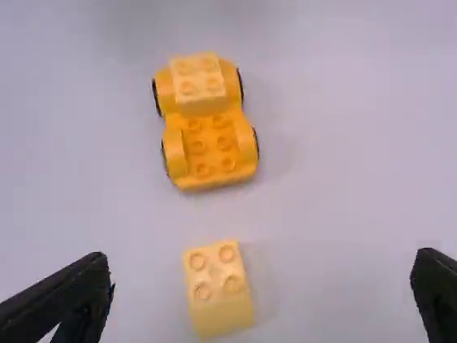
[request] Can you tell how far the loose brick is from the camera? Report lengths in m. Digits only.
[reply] 0.168
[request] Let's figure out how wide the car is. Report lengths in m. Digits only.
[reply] 0.052
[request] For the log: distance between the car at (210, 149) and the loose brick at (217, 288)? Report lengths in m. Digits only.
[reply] 0.081
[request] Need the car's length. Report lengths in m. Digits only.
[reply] 0.088
